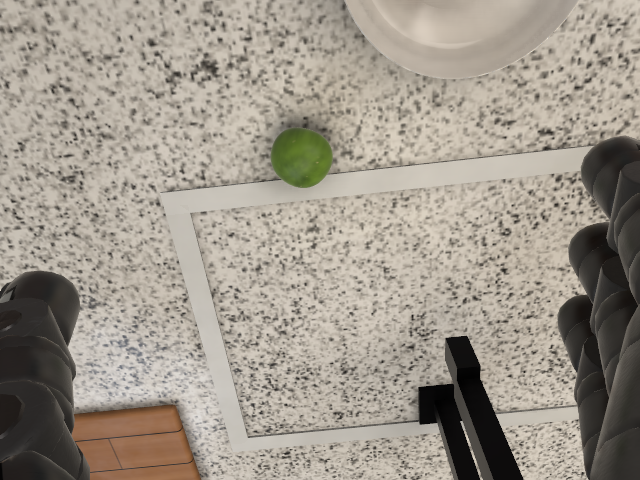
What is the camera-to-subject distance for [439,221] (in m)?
0.676

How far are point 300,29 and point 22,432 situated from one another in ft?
1.788

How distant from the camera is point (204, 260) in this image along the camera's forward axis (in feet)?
2.281

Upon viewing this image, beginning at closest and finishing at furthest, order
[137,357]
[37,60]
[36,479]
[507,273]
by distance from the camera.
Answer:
[36,479], [37,60], [507,273], [137,357]

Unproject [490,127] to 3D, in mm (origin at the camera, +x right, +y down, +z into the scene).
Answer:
(211, -139, 616)

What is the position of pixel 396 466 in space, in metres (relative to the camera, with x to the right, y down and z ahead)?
(0.141, 0.418, 0.917)

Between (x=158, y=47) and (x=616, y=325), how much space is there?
0.572 metres

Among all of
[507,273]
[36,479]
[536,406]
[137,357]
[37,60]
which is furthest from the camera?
[536,406]

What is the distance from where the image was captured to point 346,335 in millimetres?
766

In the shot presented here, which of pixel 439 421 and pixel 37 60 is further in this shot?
pixel 439 421

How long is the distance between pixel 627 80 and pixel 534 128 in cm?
11.5

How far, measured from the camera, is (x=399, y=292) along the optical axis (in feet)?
2.397

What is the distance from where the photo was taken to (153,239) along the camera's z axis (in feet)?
2.222

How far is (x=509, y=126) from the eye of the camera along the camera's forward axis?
0.616 metres

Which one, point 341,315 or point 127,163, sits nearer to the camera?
point 127,163

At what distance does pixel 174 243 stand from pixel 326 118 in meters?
0.266

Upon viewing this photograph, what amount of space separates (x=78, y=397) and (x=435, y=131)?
2.277 feet

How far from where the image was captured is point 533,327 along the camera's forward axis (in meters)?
0.769

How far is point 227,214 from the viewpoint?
66.2cm

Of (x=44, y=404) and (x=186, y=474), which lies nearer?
(x=44, y=404)

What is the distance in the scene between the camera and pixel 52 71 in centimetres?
57.0

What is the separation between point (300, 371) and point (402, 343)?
0.169 metres

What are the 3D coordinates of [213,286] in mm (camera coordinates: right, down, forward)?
(-153, 67, 716)
